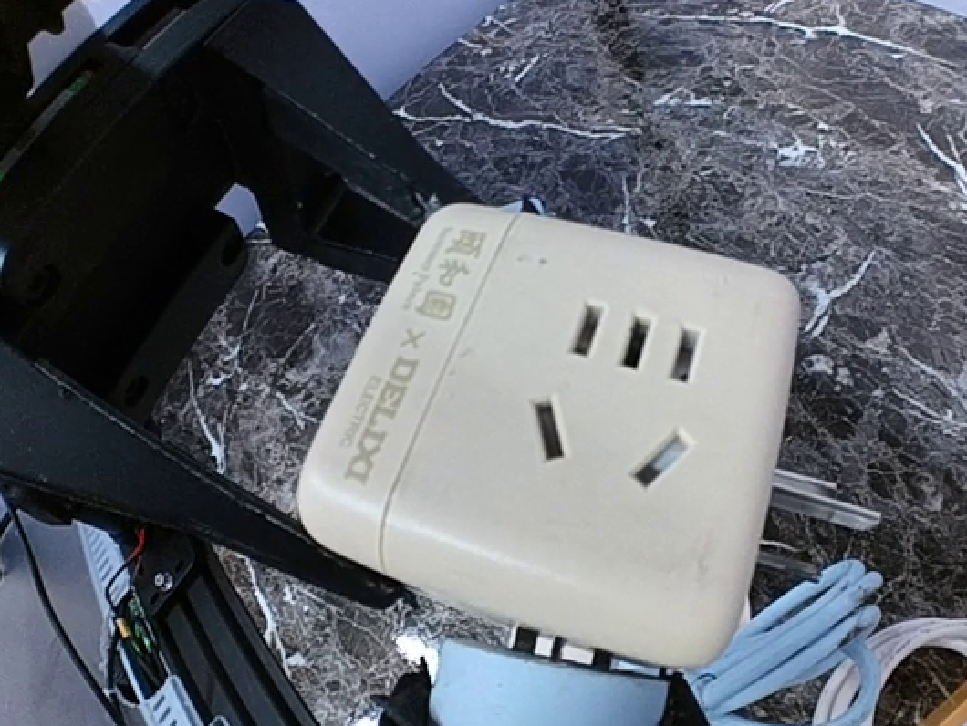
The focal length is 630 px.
(1) What's the grasp width for the plug at [544, 451]? In metres, please.
Solution: 0.055
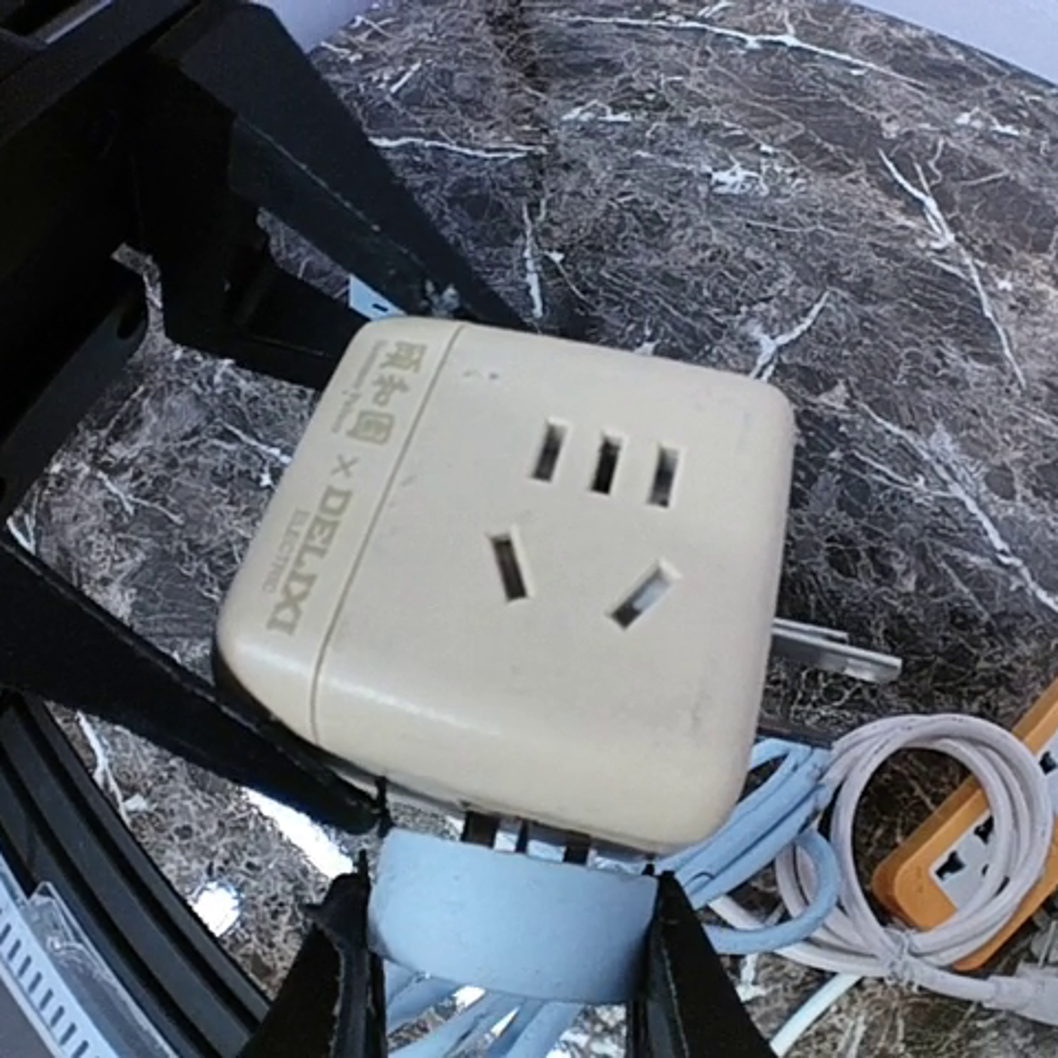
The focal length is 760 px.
(2) What's the grasp width for the cream cube socket at [503, 596]? In metres, please.
Solution: 0.054
